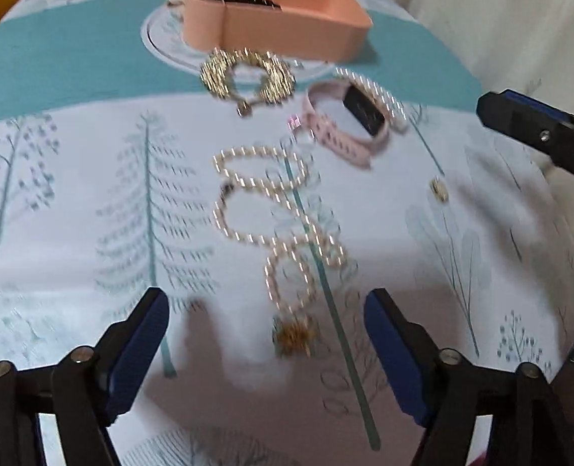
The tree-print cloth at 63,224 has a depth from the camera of 14 cm.
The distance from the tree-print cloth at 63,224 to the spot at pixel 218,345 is 11 cm.
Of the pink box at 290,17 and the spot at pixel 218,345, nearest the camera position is the spot at pixel 218,345.
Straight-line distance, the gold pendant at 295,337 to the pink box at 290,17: 23 cm.
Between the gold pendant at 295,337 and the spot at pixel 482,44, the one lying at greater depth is the spot at pixel 482,44.
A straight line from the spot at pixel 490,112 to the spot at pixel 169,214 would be 17 cm long.
